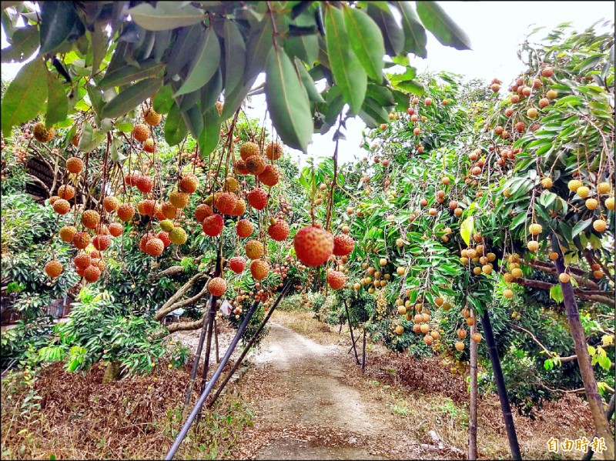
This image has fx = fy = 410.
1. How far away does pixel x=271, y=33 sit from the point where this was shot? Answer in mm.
Estimated at 374 mm.
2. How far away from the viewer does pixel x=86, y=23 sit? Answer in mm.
Approximately 417 mm.
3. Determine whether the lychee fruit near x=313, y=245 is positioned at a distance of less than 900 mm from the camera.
Yes
